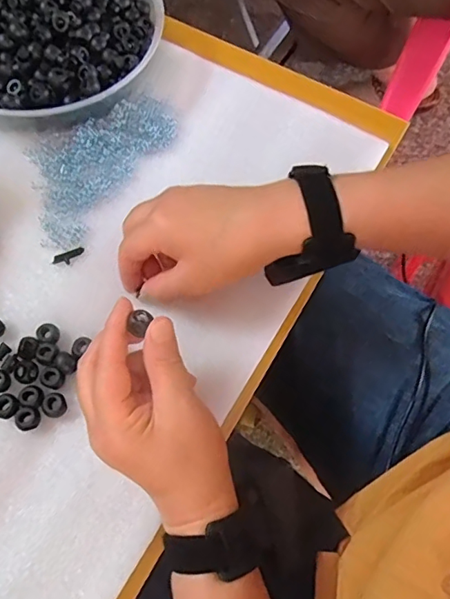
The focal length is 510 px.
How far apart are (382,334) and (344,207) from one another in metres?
0.16

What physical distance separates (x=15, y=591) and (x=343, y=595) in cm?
21.1

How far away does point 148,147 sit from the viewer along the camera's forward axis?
458 millimetres

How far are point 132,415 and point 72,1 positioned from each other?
0.38 m

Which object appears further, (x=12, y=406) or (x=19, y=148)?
(x=19, y=148)

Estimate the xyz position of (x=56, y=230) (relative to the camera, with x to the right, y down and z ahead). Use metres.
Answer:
(-0.142, -0.058, 0.425)

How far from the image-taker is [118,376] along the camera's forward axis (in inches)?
12.05

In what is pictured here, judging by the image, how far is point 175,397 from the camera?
1.002ft

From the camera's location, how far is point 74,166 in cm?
44.5

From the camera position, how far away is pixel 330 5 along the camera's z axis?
80.9cm

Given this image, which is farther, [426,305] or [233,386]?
[426,305]

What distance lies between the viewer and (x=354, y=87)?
112.6 centimetres

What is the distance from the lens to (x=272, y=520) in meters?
0.34

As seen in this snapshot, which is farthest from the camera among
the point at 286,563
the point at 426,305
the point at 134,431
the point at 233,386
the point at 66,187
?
the point at 426,305

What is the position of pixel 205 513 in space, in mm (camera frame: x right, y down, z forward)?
(-12, 129, 304)

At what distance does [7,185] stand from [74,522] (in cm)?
28.7

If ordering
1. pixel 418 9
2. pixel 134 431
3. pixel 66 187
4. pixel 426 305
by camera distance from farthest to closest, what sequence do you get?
pixel 418 9
pixel 426 305
pixel 66 187
pixel 134 431

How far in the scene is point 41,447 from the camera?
360 millimetres

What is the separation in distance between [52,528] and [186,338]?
163 millimetres

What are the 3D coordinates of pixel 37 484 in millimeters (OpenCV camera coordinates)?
(-132, 131, 351)

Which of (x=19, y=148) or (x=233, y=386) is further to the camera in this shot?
(x=19, y=148)

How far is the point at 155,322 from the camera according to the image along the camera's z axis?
0.32 meters

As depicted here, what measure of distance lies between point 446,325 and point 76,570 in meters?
0.37
